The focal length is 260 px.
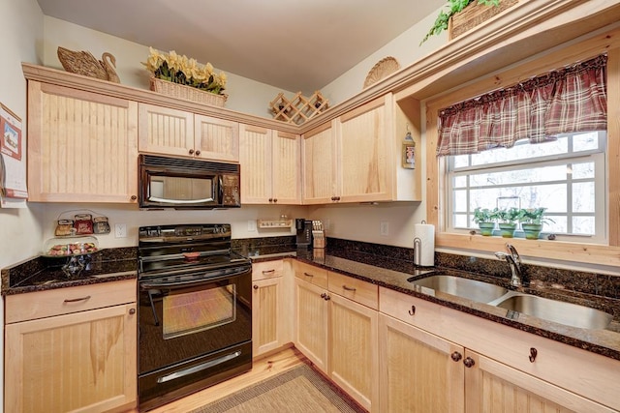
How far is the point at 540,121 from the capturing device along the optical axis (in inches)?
53.0

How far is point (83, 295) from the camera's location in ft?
4.98

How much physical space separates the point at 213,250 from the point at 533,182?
241 centimetres

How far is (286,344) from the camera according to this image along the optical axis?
2307 mm

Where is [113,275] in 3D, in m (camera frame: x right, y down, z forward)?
(-1.23, 0.43, 1.62)

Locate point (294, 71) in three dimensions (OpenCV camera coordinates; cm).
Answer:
(-16, -137, 262)

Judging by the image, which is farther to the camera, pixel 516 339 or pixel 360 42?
pixel 360 42

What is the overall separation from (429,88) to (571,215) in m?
1.04

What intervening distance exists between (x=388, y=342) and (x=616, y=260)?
108 cm

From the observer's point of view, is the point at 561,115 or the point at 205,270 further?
the point at 205,270

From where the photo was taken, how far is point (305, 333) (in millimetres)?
2141

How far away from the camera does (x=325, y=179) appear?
2.36 m

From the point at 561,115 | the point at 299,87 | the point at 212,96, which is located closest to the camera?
the point at 561,115

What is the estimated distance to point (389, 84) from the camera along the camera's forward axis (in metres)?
1.74

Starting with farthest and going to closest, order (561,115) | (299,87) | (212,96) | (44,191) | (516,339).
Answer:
(299,87) > (212,96) > (44,191) > (561,115) > (516,339)

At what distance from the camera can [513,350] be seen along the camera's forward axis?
960 millimetres

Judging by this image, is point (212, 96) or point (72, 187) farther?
point (212, 96)

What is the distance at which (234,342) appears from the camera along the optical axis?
1995 millimetres

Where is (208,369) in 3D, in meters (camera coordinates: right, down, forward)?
(-0.73, 1.18, 1.88)

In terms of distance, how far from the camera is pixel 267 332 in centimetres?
219

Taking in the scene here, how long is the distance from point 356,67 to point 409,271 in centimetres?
196

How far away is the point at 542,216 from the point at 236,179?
2101 millimetres

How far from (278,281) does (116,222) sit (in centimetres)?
139
